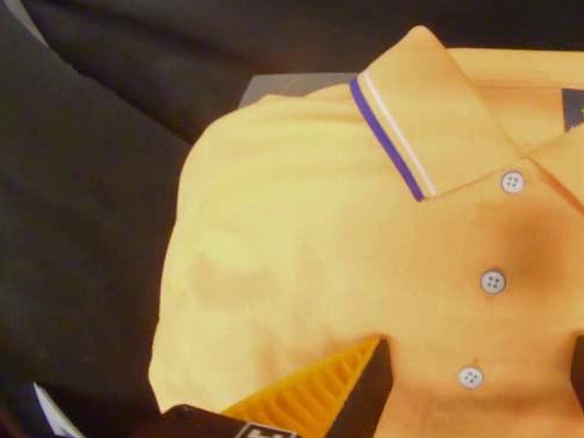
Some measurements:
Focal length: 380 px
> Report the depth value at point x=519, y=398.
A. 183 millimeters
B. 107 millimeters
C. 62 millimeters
B
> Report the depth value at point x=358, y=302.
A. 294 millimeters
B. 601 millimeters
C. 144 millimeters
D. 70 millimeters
C
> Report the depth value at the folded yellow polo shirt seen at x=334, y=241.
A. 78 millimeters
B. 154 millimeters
B
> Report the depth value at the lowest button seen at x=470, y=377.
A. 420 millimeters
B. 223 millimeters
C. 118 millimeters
C
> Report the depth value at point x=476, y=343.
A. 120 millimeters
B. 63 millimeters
A
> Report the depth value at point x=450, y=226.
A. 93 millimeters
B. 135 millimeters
B
